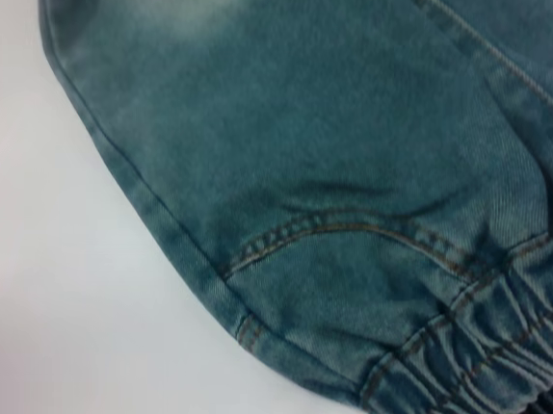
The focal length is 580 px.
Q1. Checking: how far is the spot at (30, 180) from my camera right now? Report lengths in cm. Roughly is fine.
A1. Around 33 centimetres.

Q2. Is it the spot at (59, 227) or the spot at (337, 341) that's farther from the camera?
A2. Looks like the spot at (59, 227).

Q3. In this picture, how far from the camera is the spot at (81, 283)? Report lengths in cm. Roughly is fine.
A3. Maybe 30 centimetres.

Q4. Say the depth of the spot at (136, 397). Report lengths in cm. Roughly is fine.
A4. Approximately 26 centimetres.

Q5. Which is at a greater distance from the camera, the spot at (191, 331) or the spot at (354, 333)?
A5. The spot at (191, 331) is more distant.

